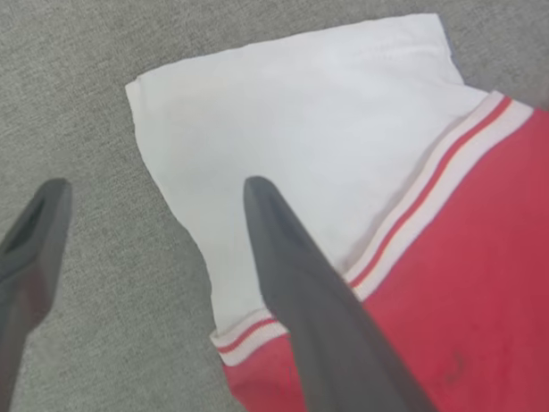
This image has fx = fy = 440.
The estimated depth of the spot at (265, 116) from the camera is 0.19 metres.
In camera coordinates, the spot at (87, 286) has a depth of 0.18 metres.
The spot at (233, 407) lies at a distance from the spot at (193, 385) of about 0.02 metres.
